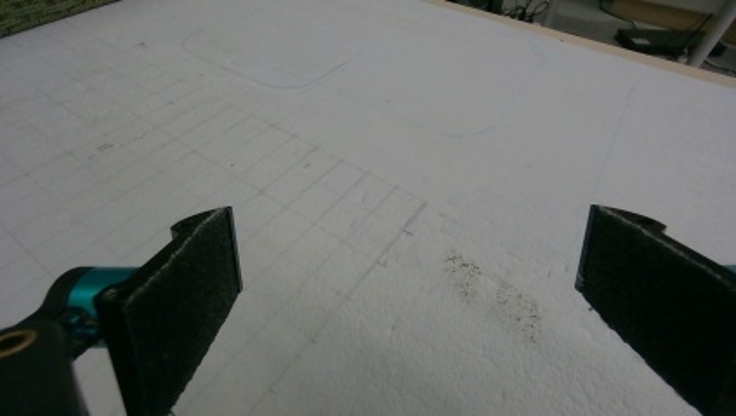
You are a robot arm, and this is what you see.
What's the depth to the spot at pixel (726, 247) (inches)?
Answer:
7.6 inches
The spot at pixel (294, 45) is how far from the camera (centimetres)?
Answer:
32.8 centimetres
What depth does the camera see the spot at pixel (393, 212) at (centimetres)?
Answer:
20.2 centimetres
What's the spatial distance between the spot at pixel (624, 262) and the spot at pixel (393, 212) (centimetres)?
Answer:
13.0 centimetres
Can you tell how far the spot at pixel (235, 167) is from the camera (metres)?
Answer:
0.222 metres
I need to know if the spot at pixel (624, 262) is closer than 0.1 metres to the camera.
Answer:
Yes
